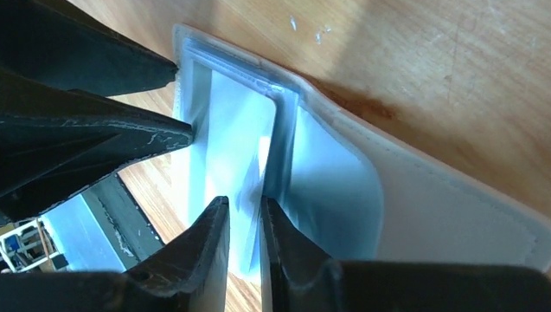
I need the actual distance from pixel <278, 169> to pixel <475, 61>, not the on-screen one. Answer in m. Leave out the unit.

0.072

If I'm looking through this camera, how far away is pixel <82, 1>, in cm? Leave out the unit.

24.1

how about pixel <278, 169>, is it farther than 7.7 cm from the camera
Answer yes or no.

Yes.

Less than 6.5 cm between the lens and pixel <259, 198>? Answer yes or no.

No.

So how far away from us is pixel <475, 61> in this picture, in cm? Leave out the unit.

8.9

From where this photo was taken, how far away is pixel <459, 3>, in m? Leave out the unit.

0.087

